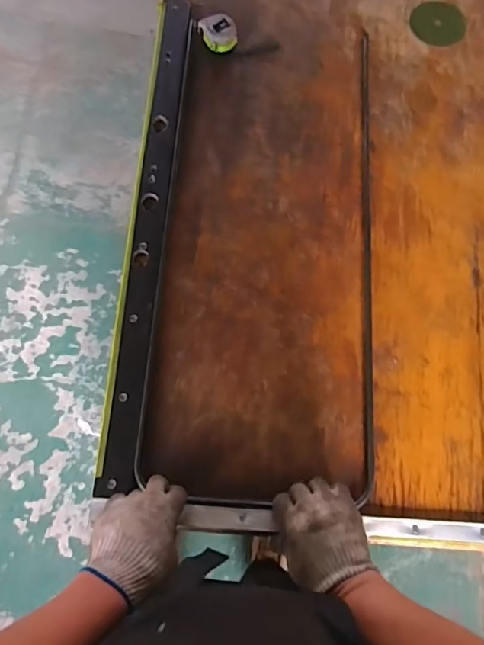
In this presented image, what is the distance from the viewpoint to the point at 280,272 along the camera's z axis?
76.4 cm

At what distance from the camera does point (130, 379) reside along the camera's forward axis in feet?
2.295

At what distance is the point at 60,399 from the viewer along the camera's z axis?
1.437m

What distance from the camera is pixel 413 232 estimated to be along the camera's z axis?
79.1cm

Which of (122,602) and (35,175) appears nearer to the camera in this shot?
(122,602)

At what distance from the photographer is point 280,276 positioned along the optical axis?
2.500 ft

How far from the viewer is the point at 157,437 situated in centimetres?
67.6

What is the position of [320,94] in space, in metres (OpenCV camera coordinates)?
(0.139, -0.401, 0.881)

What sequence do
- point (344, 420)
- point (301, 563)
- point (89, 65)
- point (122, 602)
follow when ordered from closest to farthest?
1. point (122, 602)
2. point (301, 563)
3. point (344, 420)
4. point (89, 65)

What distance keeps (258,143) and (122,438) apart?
1.751 feet

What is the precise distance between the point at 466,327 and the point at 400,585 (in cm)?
92.6

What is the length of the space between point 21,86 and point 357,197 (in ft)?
4.965

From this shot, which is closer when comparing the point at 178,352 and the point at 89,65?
the point at 178,352

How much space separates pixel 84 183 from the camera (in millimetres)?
1708

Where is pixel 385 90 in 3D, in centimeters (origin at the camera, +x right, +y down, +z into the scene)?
(25.5, -41.0, 88.4)

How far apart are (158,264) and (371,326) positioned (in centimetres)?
34.2

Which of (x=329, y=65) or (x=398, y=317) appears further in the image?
(x=329, y=65)

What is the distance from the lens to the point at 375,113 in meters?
0.865

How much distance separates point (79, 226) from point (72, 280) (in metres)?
0.197

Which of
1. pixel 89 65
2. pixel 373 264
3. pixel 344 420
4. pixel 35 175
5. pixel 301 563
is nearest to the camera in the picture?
pixel 301 563

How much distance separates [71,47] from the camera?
6.156ft

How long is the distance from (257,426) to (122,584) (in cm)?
26.8

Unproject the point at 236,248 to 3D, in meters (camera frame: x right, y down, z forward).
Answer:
(-0.008, -0.115, 0.776)
